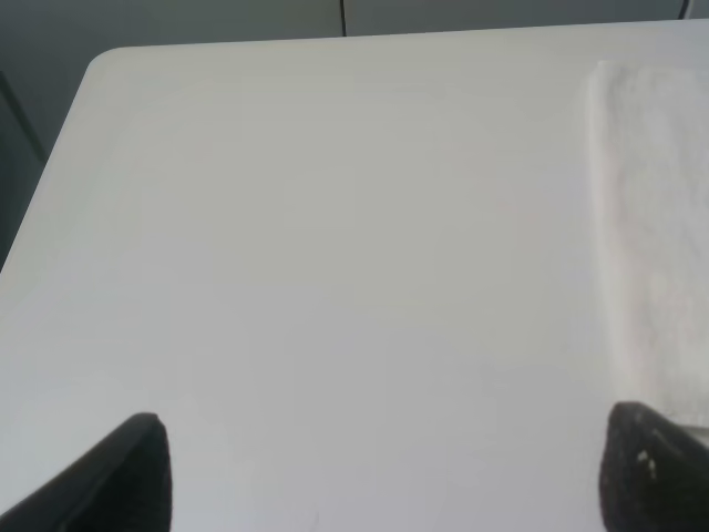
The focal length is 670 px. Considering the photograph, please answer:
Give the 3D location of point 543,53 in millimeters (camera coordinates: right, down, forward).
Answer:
(177, -195, 632)

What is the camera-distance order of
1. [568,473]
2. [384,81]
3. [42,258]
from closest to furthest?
[568,473] < [42,258] < [384,81]

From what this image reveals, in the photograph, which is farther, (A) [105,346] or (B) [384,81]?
(B) [384,81]

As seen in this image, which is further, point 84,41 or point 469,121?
point 84,41

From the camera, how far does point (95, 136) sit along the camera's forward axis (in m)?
0.584

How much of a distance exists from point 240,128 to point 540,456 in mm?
364

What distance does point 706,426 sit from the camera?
39.3 centimetres

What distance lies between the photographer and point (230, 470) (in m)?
0.386

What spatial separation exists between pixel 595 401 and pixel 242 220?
10.99 inches

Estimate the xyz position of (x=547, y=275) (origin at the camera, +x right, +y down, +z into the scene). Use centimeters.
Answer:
(13.5, 0.9, 46.8)

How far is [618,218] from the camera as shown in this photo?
19.54 inches

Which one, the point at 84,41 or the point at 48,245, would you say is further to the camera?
the point at 84,41

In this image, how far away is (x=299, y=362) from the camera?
43.1 centimetres

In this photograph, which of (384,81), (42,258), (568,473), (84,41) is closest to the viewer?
(568,473)

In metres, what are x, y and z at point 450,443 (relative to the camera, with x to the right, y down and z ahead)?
(0.056, 0.105, 0.392)

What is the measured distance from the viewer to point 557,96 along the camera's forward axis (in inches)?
23.25

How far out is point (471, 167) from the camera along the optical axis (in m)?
0.539

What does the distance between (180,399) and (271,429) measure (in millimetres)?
62

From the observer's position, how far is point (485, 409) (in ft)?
1.327

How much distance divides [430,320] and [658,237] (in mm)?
169

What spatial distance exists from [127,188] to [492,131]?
30.2 cm

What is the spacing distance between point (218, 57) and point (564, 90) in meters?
0.324

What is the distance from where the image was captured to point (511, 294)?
45.9 cm
